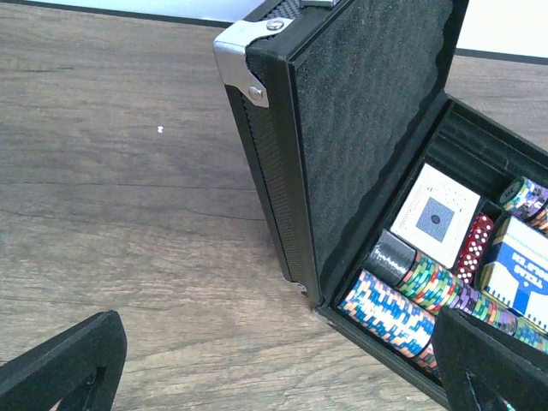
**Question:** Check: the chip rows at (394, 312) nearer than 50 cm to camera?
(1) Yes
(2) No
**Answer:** 1

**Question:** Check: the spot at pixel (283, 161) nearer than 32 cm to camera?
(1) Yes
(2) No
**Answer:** 1

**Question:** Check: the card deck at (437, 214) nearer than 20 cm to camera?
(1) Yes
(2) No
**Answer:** 2

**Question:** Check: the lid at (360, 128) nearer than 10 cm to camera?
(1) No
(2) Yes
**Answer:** 1

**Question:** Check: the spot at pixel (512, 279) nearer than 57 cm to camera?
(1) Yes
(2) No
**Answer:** 1

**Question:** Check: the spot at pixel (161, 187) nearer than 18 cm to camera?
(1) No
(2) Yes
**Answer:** 1

